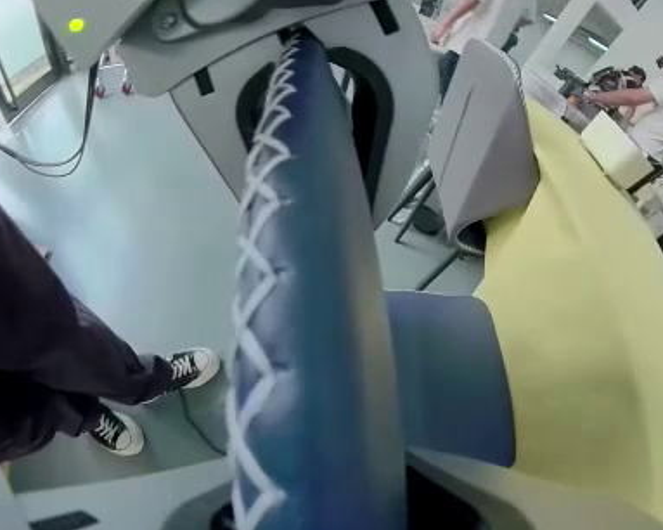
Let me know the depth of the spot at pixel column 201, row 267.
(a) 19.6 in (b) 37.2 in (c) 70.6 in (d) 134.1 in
b
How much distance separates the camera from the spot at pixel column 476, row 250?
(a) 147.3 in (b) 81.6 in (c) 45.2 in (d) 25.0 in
d
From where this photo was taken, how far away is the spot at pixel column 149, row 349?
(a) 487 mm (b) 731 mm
b
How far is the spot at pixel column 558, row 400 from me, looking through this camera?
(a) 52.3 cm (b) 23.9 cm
b
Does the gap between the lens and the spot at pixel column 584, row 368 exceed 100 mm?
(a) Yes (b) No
a
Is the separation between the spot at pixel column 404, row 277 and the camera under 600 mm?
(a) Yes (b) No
b
